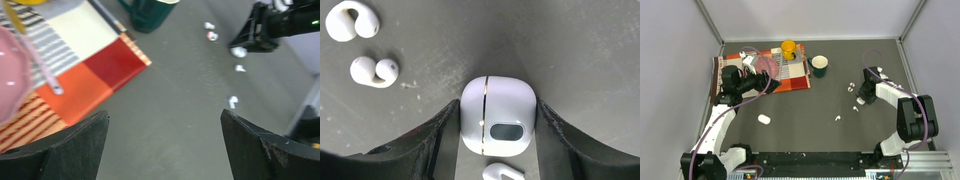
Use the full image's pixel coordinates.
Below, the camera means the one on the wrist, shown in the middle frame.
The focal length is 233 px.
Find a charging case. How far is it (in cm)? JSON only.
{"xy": [497, 113], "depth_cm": 13.1}
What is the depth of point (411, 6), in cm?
13.3
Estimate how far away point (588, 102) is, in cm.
14.5
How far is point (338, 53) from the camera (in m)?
0.15
